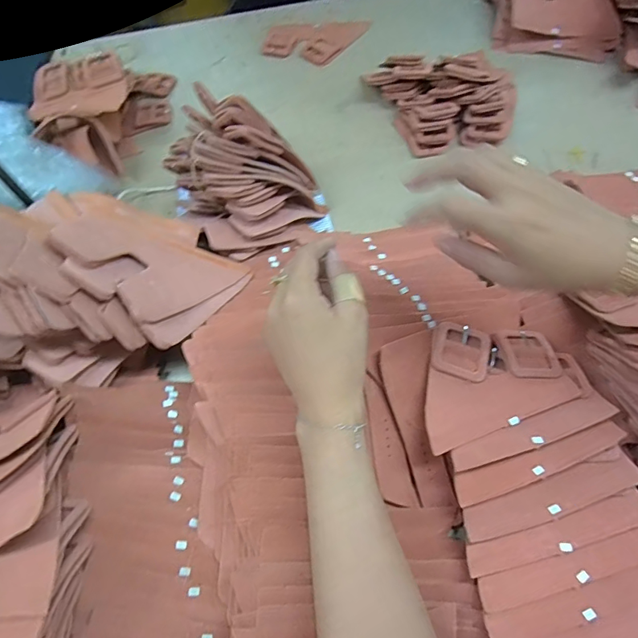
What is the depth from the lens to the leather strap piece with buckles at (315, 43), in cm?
68.2
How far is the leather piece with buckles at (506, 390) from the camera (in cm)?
37.6
